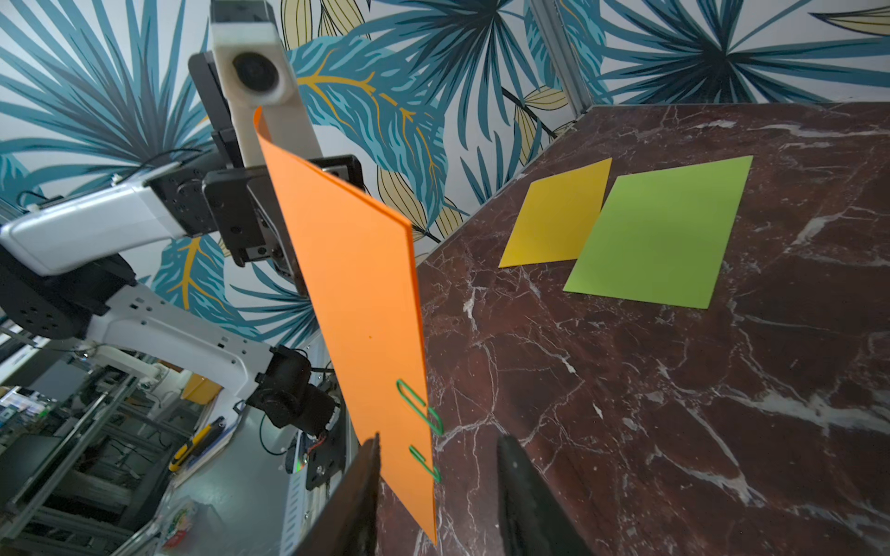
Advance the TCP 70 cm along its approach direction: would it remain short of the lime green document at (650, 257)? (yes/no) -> No.
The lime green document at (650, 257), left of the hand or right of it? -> right
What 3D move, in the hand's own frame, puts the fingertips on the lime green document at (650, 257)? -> Right: 24.7 cm, down: 6.0 cm, forward: 27.5 cm.
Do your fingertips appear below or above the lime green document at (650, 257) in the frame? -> Below.
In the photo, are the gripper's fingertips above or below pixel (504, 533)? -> Above.
